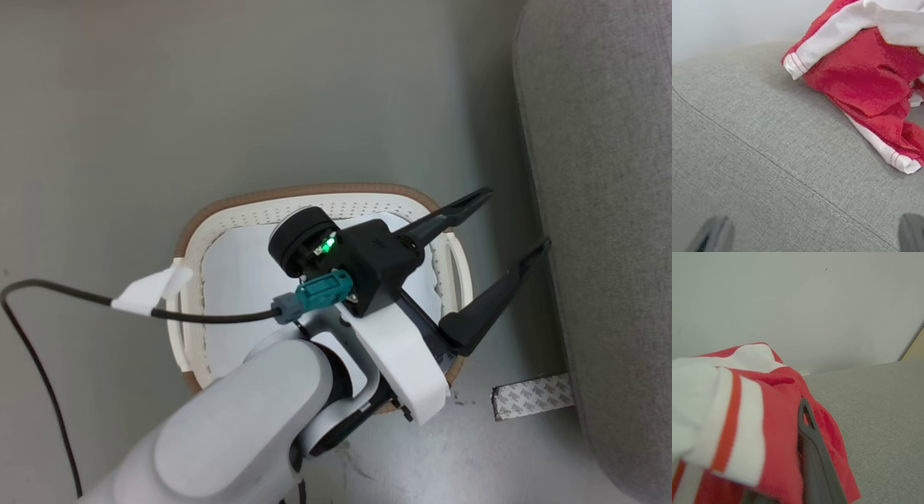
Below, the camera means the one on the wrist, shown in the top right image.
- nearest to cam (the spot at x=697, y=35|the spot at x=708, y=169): the spot at x=708, y=169
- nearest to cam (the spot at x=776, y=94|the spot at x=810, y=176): the spot at x=810, y=176
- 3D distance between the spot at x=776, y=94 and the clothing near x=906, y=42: 4.9 inches
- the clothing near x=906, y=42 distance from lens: 14.7 inches
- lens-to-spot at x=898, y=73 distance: 15.2 inches
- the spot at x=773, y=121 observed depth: 14.4 inches
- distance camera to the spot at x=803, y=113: 14.9 inches
